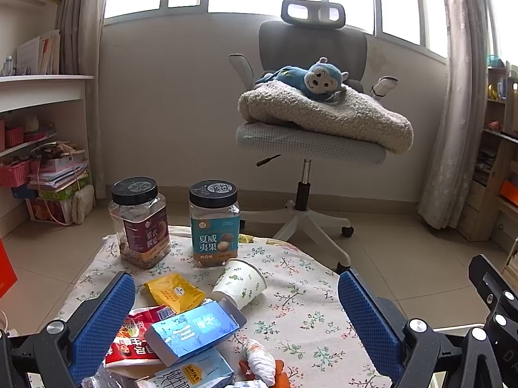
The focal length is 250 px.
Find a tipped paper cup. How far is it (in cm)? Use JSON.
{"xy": [239, 287], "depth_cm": 39.7}
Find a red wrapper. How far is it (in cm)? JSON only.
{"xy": [132, 344], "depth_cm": 26.8}
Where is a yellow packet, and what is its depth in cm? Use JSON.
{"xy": [173, 291], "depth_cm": 42.0}
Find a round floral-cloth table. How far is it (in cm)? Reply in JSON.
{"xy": [307, 325], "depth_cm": 37.8}
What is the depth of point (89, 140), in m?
1.201
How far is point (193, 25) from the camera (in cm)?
107.2
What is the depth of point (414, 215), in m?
1.424
